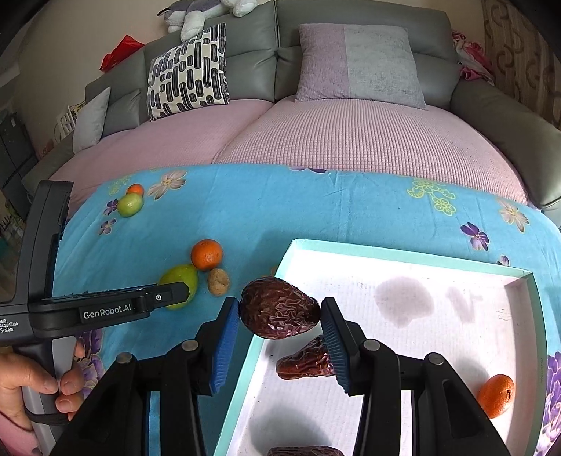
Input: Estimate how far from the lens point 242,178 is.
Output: 33.9 centimetres
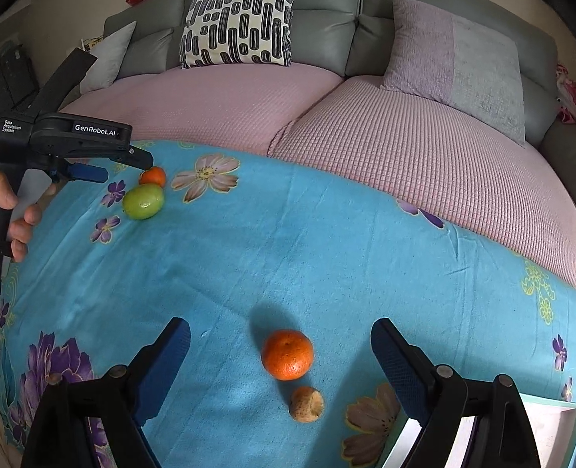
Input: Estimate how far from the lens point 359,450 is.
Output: 11.5 centimetres
